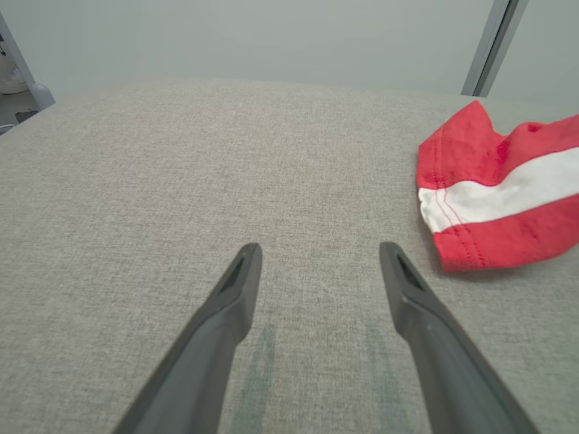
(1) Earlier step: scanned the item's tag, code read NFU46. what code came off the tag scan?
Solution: It was NFU46.
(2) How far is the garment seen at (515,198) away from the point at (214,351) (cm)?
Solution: ~15.7 centimetres
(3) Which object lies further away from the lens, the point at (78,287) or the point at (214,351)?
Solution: The point at (78,287)
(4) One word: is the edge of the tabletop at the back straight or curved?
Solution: Straight
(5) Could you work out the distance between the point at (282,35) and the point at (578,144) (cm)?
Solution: ~58.6 centimetres
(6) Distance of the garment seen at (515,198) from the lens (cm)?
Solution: ~14.0 centimetres
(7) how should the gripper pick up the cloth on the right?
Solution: Pinch a raised fold and lift gently.
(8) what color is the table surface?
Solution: The table surface is a speckled beige-grey.
